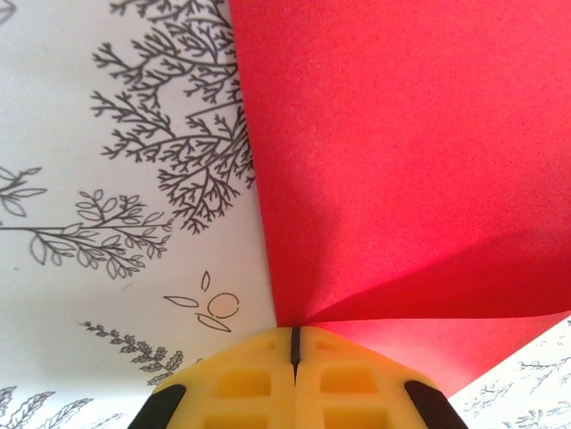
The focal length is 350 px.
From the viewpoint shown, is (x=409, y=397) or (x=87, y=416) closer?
(x=409, y=397)

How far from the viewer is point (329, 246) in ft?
0.263

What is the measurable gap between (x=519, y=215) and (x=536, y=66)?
0.126 feet

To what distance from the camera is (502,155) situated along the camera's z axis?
82 mm

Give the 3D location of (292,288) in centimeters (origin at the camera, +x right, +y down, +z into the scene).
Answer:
(0.2, 1.8, 8.3)

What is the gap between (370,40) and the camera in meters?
0.062

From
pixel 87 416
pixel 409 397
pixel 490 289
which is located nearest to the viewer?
pixel 409 397

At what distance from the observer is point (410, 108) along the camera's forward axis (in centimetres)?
7.0

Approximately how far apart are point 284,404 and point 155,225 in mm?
40

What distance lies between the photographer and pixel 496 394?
155 mm

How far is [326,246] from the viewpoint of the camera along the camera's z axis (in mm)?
80

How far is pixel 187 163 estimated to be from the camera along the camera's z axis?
64 mm

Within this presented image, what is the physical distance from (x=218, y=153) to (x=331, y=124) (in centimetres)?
2.2

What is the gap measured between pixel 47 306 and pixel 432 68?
8.8cm

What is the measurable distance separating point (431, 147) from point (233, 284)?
5.3 cm

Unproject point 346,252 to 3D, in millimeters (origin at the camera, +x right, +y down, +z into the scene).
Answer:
(14, 9, 82)

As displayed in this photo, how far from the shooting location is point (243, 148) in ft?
0.220

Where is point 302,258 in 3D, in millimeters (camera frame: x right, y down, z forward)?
(4, 10, 80)

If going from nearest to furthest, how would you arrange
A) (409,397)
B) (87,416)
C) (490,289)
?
(409,397) → (87,416) → (490,289)

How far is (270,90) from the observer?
0.204ft

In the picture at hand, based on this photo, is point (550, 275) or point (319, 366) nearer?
point (319, 366)
